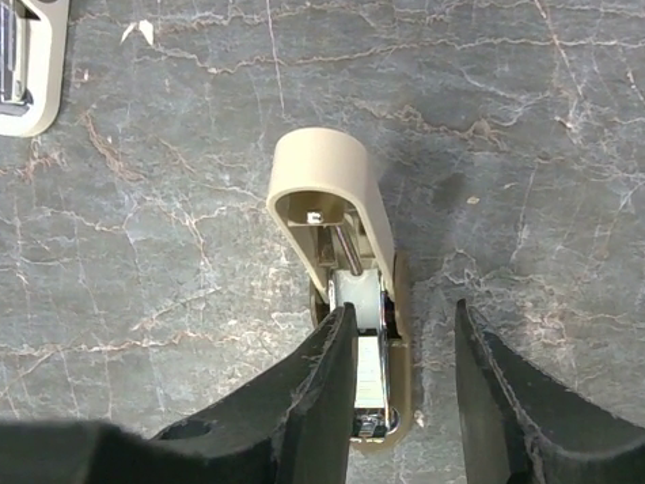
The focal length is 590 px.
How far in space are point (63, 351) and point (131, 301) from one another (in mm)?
32

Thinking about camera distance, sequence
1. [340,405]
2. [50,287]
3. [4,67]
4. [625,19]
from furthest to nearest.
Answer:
[50,287]
[4,67]
[625,19]
[340,405]

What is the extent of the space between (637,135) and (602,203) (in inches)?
0.92

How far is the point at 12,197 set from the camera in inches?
8.81

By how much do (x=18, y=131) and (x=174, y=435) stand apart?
0.566ft

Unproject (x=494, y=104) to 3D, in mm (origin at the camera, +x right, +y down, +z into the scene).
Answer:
(55, -43, 180)

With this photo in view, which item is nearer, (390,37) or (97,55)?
(390,37)

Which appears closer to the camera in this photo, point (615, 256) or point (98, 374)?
point (615, 256)

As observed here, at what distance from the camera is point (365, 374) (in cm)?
17.6

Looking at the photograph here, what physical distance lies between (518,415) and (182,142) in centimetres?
15.9

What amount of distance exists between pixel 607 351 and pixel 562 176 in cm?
5.8

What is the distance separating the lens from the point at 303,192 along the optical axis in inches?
5.16

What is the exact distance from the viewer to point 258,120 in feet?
0.654

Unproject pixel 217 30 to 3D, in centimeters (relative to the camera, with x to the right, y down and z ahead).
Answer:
(-3.3, -6.9, 20.1)

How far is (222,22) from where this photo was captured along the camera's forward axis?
20.0 cm

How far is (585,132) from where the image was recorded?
17.3 centimetres

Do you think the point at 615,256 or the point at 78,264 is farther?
the point at 78,264

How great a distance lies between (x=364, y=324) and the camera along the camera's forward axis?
172 mm

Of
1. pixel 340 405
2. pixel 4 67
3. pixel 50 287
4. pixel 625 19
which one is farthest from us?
pixel 50 287

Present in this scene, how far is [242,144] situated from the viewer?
20.1cm

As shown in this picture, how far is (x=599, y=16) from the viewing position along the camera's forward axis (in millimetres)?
170

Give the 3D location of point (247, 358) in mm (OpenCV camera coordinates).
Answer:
(-24, 40, 206)

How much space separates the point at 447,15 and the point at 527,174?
0.056m
